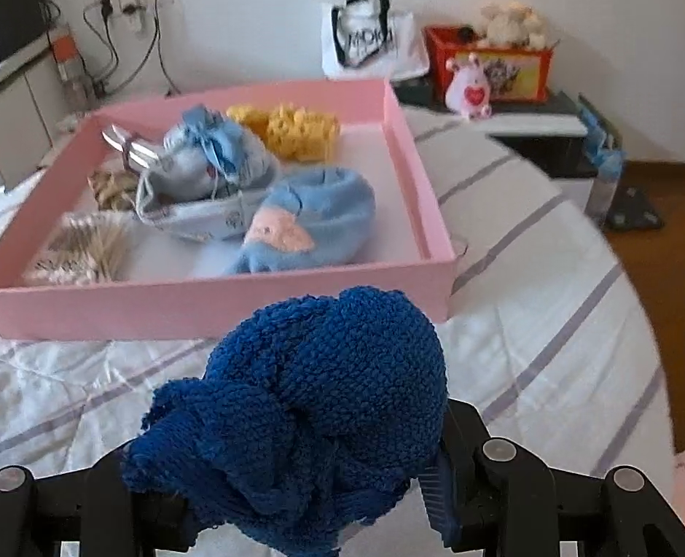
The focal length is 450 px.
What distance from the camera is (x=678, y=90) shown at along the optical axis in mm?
1259

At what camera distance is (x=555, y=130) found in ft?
3.323

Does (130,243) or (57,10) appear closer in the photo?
(130,243)

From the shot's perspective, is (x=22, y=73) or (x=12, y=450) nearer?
(x=12, y=450)

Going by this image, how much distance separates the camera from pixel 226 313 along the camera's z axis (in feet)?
0.708

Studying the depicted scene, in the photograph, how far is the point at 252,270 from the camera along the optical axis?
210 millimetres

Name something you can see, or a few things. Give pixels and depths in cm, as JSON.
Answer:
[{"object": "tray", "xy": [205, 311], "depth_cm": 21.5}, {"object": "light blue hat", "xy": [315, 227], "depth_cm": 23.1}, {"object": "shopping bag", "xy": [373, 38], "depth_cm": 103.5}, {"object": "red toy box", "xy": [490, 71], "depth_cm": 104.2}]

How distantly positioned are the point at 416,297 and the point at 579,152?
3.638 ft

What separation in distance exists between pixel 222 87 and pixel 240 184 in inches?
45.55

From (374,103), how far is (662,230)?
1.457 meters

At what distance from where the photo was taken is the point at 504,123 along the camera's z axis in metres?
1.021

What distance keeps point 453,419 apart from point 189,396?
5.4cm

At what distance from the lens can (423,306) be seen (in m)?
0.222

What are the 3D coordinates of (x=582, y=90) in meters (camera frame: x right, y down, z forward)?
(0.833, -0.627, 1.282)

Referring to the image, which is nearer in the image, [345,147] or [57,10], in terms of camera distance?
[345,147]

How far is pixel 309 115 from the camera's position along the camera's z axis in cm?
31.8

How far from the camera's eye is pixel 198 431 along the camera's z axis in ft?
0.226

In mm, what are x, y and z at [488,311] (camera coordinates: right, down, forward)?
(78, 18, 233)
